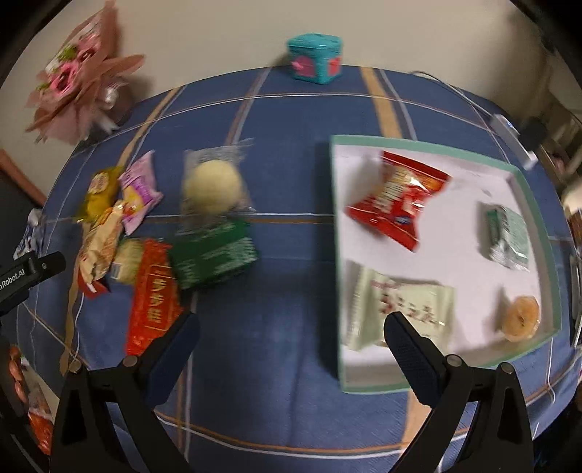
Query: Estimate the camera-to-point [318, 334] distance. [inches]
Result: 6.5 inches
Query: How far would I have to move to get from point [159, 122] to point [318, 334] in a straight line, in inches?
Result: 17.3 inches
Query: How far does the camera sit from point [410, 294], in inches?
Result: 5.9 inches
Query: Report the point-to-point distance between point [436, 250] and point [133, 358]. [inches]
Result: 9.1 inches
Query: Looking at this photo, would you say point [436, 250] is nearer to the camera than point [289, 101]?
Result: yes
